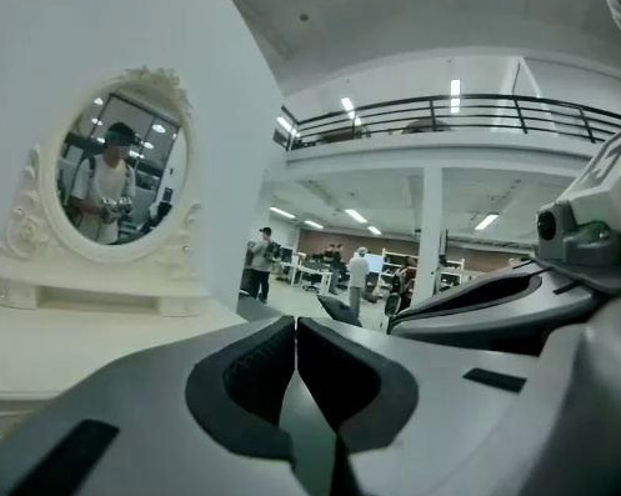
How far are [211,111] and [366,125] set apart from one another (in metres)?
2.84

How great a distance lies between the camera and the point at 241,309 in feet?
9.26

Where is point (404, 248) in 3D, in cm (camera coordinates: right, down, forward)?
(258.4, 3.6, 500.2)

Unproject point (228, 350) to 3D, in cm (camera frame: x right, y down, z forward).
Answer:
(-3.2, 4.2, 6.8)

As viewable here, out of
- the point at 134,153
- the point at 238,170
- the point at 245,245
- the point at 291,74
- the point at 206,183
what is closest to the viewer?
the point at 134,153

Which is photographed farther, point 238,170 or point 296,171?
point 296,171

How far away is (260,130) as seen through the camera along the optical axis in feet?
2.89

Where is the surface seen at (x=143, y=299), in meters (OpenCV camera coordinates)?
(-0.549, 0.188, 0.491)

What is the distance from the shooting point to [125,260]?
0.47 meters

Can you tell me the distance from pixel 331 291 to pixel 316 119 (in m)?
4.39

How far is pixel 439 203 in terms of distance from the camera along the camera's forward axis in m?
1.97

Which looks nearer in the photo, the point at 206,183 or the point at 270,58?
the point at 206,183

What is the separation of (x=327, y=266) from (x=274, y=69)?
17.554ft

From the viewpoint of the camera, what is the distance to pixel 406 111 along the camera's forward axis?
231.9 centimetres

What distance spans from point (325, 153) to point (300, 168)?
553 millimetres

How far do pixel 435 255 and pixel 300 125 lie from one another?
3.35 metres

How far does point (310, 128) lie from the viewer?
10.545ft

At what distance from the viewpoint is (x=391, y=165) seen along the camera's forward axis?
2.27m

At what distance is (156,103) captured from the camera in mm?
434

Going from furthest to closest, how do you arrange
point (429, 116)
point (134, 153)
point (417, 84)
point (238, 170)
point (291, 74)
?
point (291, 74), point (417, 84), point (429, 116), point (238, 170), point (134, 153)

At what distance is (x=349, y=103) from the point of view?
3481 millimetres

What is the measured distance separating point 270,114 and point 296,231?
14.962ft

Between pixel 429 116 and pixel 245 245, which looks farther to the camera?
pixel 429 116
